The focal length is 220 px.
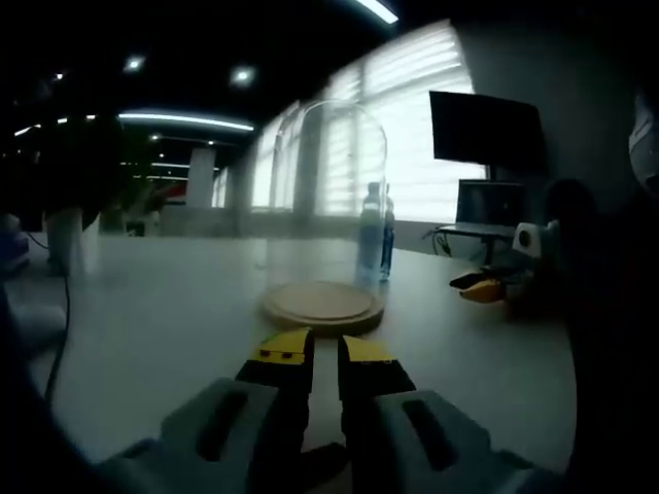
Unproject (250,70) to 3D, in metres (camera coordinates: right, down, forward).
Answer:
(-1.159, -2.344, 2.216)

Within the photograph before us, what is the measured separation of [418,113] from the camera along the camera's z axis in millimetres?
1419

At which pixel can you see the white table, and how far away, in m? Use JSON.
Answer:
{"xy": [154, 309], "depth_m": 0.193}

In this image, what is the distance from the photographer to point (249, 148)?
14.464 feet

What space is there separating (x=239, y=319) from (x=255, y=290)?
10.7 cm

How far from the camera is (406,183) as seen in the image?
1.560m

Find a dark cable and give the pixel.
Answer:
(68, 310)

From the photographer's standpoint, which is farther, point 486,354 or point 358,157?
point 358,157

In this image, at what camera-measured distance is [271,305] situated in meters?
0.255

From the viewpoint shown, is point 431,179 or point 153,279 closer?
point 153,279

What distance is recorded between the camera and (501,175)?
808mm

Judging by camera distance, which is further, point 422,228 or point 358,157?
point 422,228

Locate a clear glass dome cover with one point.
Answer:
[330, 174]

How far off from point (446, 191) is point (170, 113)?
4195 millimetres

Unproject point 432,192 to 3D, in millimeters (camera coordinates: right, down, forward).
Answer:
(697, -311, 1387)

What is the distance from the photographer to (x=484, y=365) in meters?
0.137

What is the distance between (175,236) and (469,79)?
2.103m

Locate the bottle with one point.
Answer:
[377,242]

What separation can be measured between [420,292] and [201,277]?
1.353ft

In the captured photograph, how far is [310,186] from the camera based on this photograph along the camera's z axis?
0.803 feet

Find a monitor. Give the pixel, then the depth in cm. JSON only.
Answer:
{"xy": [484, 129], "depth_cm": 74.2}

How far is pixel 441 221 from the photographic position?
1.343 meters
